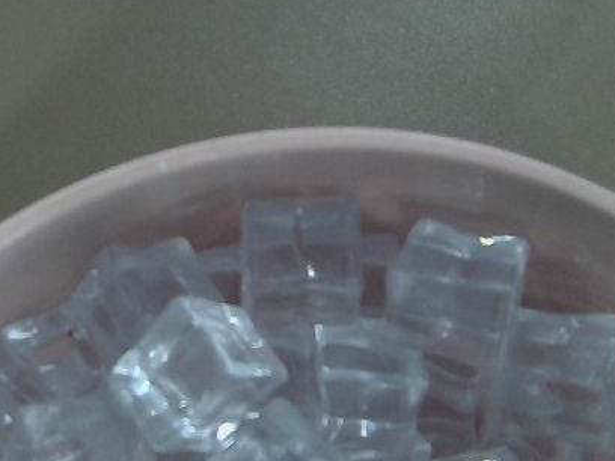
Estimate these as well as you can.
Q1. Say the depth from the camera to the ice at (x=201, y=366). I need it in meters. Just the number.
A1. 0.135

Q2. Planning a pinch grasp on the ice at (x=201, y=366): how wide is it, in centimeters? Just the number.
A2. 3.0

